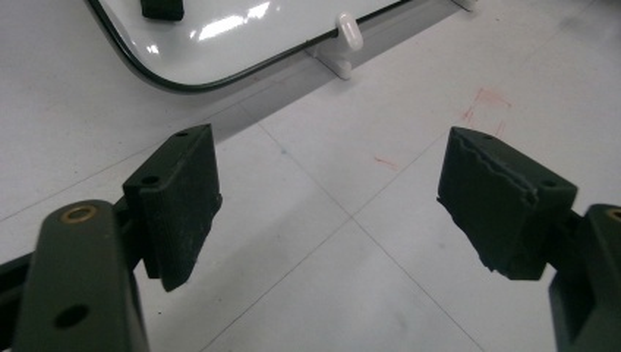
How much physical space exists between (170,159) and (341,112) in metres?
0.131

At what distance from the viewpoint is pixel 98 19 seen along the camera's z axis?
0.122 m

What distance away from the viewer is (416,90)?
21.8 cm

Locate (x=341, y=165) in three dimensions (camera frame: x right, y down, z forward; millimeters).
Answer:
(17, -6, 173)

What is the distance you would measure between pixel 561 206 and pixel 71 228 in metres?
0.106

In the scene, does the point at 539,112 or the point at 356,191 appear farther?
the point at 539,112

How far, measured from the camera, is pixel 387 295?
139mm

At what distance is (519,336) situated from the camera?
0.140 m

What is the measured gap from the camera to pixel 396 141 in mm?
190

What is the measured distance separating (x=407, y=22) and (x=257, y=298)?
242mm

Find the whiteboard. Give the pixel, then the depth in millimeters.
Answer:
(242, 33), 154 millimeters

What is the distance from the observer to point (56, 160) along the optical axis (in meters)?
0.147

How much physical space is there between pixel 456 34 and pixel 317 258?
0.231m

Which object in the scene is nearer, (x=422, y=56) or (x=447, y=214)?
(x=447, y=214)

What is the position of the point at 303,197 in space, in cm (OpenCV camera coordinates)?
(-0.3, 1.0, 15.9)

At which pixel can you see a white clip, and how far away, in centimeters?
(349, 30), 18.5 centimeters

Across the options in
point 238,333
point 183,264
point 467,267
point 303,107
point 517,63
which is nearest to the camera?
point 183,264

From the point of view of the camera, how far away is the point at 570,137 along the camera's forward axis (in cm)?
22.2

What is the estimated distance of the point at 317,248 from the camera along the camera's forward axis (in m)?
0.146
